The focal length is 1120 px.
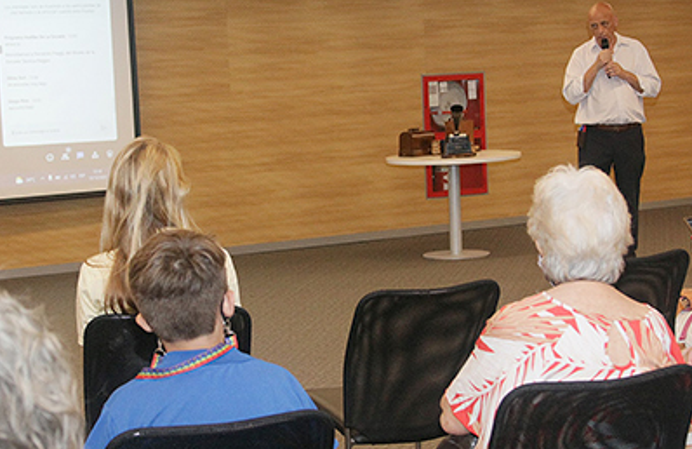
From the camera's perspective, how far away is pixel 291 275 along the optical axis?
8335 millimetres

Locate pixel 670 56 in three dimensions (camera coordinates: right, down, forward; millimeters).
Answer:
(3112, -1608, 10943)

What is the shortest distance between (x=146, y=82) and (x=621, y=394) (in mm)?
7285

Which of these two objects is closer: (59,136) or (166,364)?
(166,364)

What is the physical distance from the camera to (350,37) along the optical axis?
380 inches

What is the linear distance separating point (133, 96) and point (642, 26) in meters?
5.04

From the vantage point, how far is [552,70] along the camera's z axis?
34.3ft

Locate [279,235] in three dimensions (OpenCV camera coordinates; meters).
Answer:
(-0.57, 0.10, 9.51)

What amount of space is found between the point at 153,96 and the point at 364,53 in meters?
1.90

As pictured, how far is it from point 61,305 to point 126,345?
15.3 ft

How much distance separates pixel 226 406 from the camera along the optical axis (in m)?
2.10

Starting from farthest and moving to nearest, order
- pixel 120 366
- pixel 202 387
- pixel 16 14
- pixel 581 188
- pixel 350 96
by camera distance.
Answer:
pixel 350 96
pixel 16 14
pixel 120 366
pixel 581 188
pixel 202 387

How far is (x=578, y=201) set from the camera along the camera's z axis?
2479 millimetres

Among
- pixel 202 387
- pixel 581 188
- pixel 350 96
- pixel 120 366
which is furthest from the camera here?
pixel 350 96

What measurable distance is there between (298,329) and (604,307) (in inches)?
169

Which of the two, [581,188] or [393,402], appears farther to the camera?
[393,402]

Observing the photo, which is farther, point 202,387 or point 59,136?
point 59,136

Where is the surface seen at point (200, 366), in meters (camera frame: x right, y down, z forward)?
(-0.28, 0.27, 2.15)

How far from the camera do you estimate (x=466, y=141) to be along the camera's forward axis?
851 centimetres

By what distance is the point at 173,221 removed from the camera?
134 inches

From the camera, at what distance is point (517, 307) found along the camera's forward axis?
2398 millimetres

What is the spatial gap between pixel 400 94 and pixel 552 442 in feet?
25.9

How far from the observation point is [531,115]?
34.2 feet
